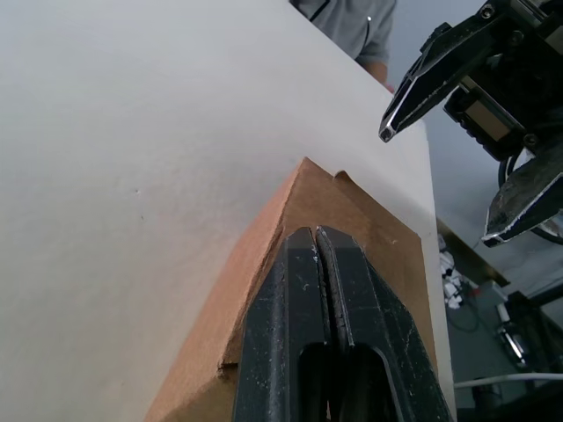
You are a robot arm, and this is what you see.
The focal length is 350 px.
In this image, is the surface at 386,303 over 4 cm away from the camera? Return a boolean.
true
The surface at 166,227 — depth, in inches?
About 6.3 in from the camera.
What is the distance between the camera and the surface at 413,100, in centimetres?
I'd estimate 13.5 cm.
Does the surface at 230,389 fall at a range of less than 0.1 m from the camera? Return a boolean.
true
